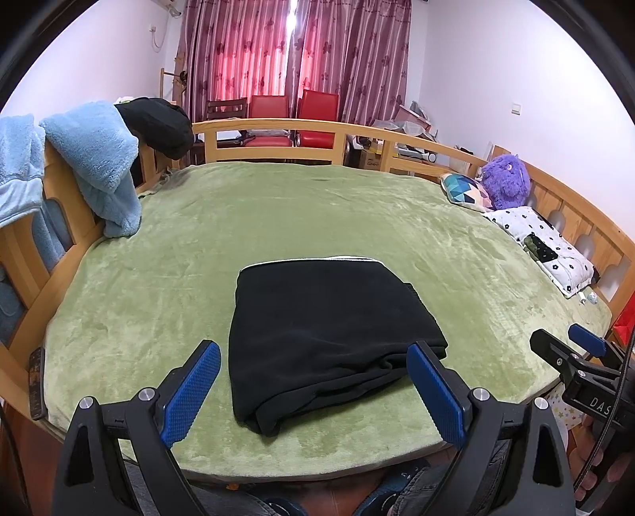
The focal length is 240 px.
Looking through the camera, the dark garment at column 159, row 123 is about 62.8 centimeters away.
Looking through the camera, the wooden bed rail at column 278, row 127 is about 103.5 centimeters away.
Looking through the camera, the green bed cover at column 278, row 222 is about 70.9 centimeters away.
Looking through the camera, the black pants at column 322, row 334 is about 33.3 centimeters away.
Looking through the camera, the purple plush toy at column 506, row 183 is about 103.4 centimeters away.
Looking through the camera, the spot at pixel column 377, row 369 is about 30.3 centimeters away.
